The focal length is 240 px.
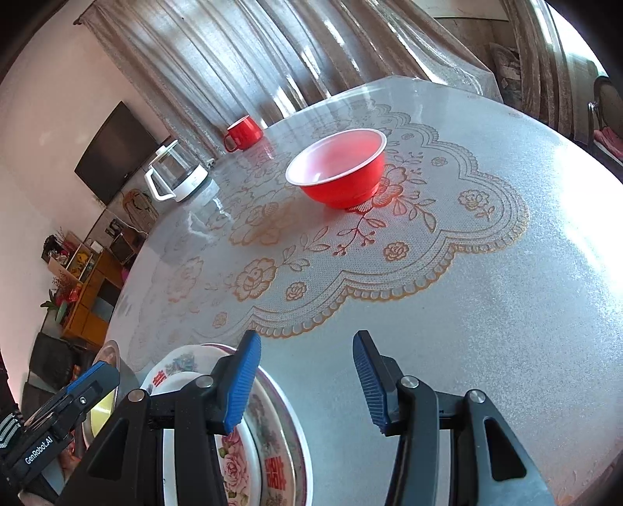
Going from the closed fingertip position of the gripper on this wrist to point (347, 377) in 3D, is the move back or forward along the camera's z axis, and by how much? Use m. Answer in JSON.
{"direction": "forward", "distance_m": 0.020}

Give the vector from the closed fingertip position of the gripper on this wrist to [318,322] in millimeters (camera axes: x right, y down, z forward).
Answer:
(9, 3, 57)

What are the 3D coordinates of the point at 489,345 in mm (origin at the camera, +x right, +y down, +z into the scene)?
(115, 46, 112)

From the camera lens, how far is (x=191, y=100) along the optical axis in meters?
1.320

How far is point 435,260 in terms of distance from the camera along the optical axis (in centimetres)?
16.6

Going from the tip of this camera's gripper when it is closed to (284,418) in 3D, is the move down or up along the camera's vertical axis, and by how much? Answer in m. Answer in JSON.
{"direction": "down", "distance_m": 0.043}

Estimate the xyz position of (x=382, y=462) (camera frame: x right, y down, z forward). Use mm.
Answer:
(45, 114, 103)

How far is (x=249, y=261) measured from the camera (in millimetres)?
280

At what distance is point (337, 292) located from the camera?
0.194m

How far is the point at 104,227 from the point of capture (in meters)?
2.005

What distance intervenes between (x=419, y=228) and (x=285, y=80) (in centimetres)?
176.3

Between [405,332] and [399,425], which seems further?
[405,332]

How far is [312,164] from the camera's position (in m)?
0.271

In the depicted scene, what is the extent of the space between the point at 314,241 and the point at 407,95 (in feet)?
1.471

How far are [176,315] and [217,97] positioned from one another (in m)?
1.768

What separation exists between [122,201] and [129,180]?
0.843 ft

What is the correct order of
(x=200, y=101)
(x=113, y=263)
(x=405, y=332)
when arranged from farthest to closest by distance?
1. (x=113, y=263)
2. (x=200, y=101)
3. (x=405, y=332)

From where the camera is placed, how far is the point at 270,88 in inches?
52.50

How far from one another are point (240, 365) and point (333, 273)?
135mm

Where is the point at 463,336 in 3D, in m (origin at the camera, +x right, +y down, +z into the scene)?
(0.101, 0.041, 0.125)

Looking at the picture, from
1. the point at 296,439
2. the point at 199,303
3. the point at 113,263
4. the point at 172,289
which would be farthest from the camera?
the point at 113,263

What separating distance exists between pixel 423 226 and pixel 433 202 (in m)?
0.035

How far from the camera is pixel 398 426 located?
0.062 metres

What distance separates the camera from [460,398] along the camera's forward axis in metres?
0.067

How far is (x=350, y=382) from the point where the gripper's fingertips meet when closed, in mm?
50

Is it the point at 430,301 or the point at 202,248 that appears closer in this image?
the point at 430,301

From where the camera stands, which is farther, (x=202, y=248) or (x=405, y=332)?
(x=202, y=248)
